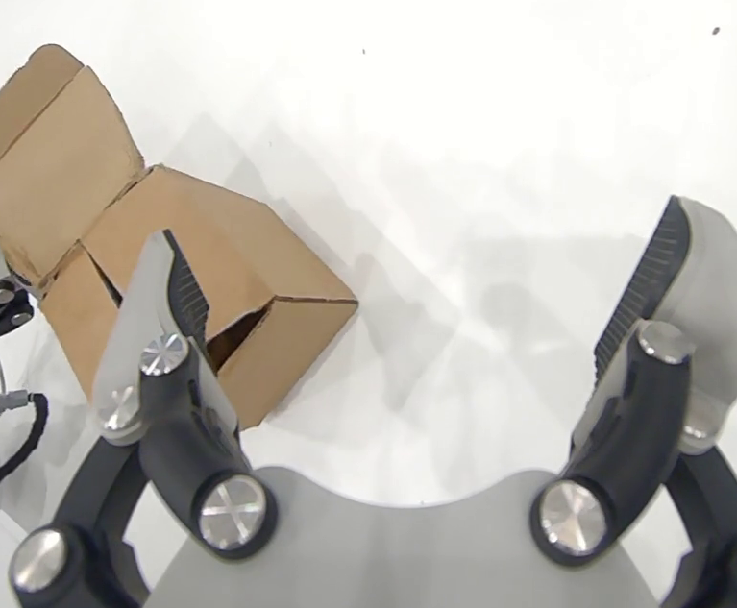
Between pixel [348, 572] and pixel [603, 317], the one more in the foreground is pixel [348, 572].
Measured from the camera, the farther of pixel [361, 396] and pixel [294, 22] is pixel [294, 22].
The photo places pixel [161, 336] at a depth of 0.089 metres.
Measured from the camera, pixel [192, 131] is 0.297 metres away.
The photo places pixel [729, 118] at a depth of 0.163 metres.
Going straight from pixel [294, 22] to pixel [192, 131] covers 0.098 metres.
